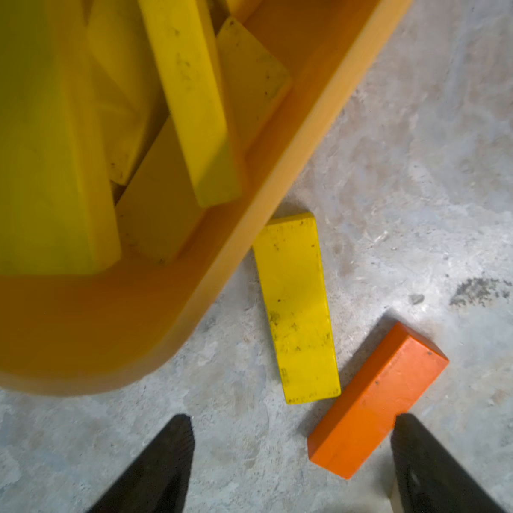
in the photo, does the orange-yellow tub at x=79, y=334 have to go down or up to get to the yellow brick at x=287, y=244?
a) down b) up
b)
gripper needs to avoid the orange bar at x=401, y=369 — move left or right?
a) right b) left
b)
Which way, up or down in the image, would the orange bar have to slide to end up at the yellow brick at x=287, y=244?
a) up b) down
a)
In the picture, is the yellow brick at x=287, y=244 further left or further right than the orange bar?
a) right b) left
b)
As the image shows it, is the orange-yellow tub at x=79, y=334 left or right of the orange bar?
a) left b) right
a)
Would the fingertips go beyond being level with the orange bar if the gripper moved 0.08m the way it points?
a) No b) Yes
b)
